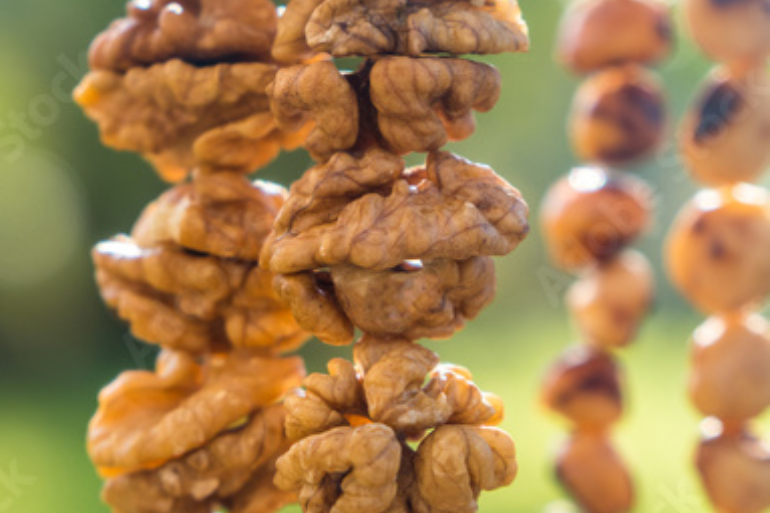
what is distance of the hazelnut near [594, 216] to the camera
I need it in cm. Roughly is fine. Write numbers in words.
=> Twenty-three centimetres
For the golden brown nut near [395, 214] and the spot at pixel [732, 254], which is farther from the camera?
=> The spot at pixel [732, 254]
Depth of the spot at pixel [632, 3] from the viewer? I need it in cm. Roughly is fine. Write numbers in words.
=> Twenty-three centimetres
